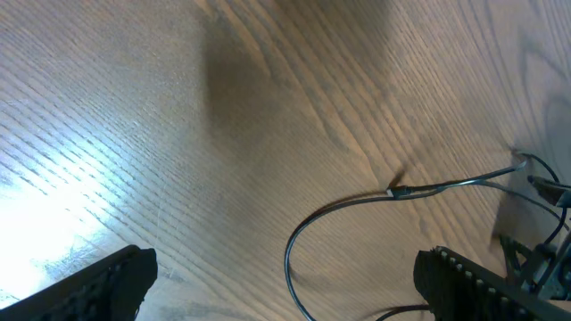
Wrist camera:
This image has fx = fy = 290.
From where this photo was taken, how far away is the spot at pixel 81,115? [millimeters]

202

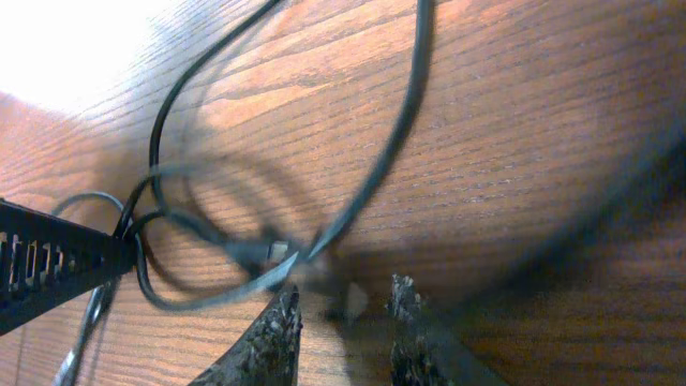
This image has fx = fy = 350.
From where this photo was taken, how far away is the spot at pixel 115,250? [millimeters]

172

